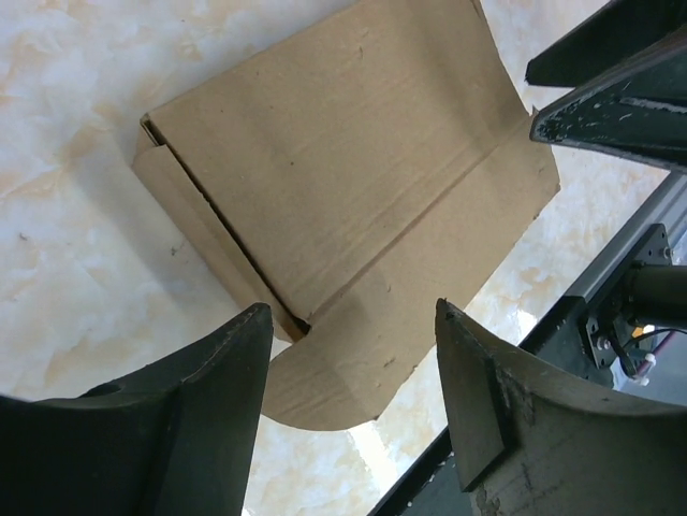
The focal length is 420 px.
Estimate the extra distance from the camera to the spot at pixel 546,267 compared with the spot at pixel 87,133. I need it in centimeters.
19.4 centimeters.
Seen from the camera, which is farther off, the spot at pixel 377,444 or the spot at pixel 125,25?
The spot at pixel 377,444.
Is it more than 41 centimeters from the camera to the spot at pixel 162,289? Answer yes or no.
No.
For this image, determine the depth of the spot at pixel 400,412. I need it in centimeters.
27.0 centimeters.
What depth would a depth sensor at the camera report for the spot at pixel 284,289? I need it in centimeters.
15.6 centimeters.
Let me check the distance from the spot at pixel 284,289 to the spot at pixel 377,444. I need it in centimeters.
15.3 centimeters.
Determine the distance from the spot at pixel 400,412 to the spot at pixel 546,267. I need it in centimeters.
18.8 centimeters.
